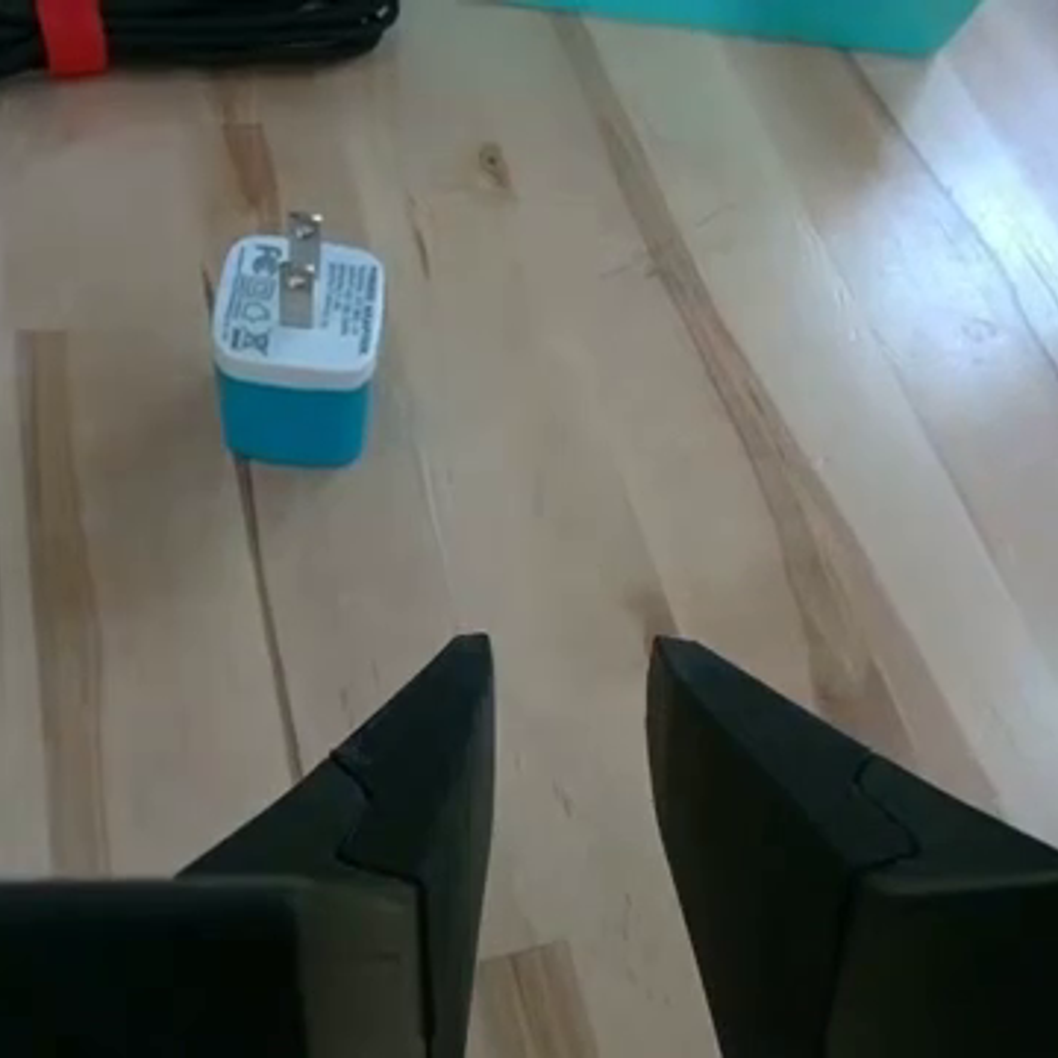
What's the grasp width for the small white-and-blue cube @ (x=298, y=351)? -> 1.2 in
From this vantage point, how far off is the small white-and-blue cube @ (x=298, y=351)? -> 7.3 in
